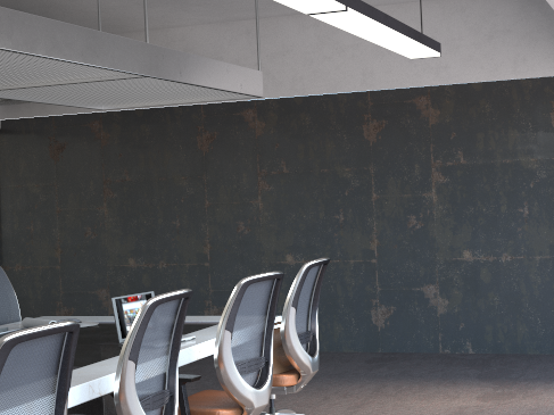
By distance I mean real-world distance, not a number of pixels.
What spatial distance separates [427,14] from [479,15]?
1.65 ft

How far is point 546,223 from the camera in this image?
9.12m

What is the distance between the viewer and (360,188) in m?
9.79

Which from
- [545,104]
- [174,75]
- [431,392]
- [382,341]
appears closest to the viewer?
[174,75]

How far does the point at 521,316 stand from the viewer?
9.23m

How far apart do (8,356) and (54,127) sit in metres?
7.90

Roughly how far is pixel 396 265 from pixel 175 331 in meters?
5.17

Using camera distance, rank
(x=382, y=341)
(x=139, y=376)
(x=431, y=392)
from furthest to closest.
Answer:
1. (x=382, y=341)
2. (x=431, y=392)
3. (x=139, y=376)

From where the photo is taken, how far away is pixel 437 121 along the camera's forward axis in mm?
9477

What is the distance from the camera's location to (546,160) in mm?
9100

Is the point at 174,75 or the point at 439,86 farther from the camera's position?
the point at 439,86

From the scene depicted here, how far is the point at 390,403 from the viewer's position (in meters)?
7.42

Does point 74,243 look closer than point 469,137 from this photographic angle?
No

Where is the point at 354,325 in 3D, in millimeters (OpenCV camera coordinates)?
(759, 1156, 9856)

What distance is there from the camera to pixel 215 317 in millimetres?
6931

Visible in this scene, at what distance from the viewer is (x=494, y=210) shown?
9.30 meters

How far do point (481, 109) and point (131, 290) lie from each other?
13.6ft

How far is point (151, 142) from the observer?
10.7 metres

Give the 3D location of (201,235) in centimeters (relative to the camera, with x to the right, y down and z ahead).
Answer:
(-77, 29, 1047)

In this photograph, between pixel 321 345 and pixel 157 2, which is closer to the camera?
pixel 157 2

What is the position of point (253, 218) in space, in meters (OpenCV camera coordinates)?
(-0.24, 0.11, 10.24)

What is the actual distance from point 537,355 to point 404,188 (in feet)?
6.52

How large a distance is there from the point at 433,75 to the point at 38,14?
12.3ft
